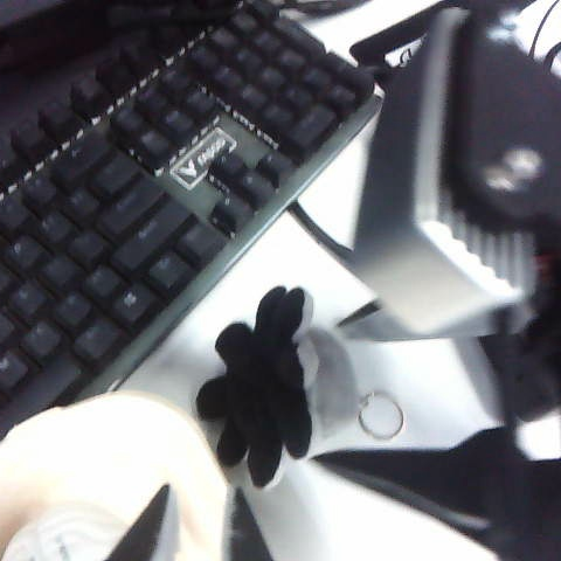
approach-axis distance from the gripper tips to the octopus at pixel (267, 386) = 12.3 centimeters
the octopus at pixel (267, 386) side relative to gripper (left/right) = Right
